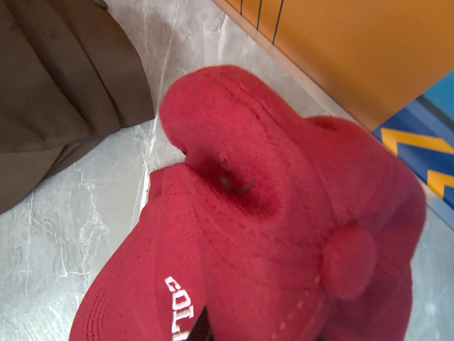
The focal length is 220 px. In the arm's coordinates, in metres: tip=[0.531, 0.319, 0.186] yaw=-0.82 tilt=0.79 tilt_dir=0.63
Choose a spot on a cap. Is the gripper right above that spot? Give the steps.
Cap: at (44, 84)
Where the gripper would land: (235, 270)
Error right in the image ≈ -0.167 m
Error up in the image ≈ 0.138 m
Image right, in the arm's axes = (cos(yaw), sin(yaw)) = (cos(-0.82), sin(-0.82)) = (0.682, -0.731)
Image up, in the arm's axes = (-sin(yaw), cos(yaw)) = (0.731, 0.682)
Move = error right · image right + error up · image up = -0.167 · (0.682, -0.731) + 0.138 · (0.731, 0.682) = (-0.013, 0.216) m
Target = tip + move = (0.531, 0.319) + (-0.013, 0.216) = (0.518, 0.535) m
Distance to move = √((-0.013)² + 0.216²) = 0.216 m
Lined up (within 0.02 m)? 0.216 ≥ 0.02, so no
